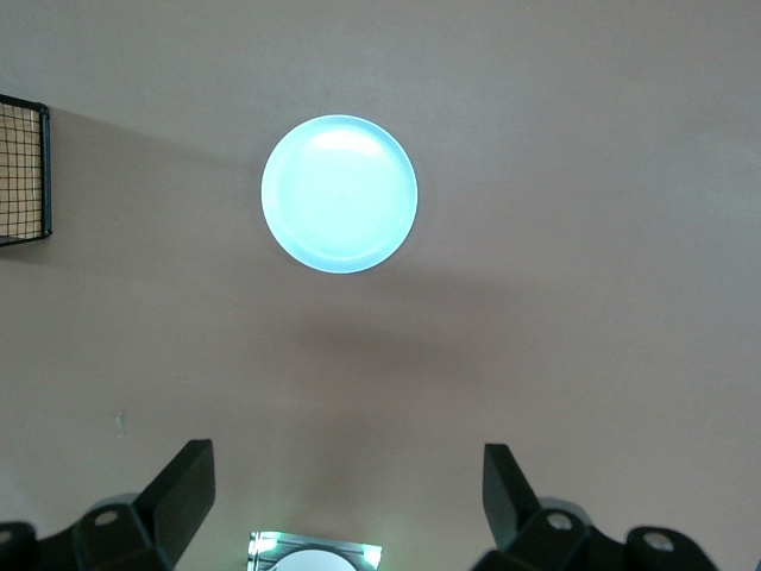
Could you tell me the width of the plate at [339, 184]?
19 centimeters.
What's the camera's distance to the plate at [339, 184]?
56 centimeters.
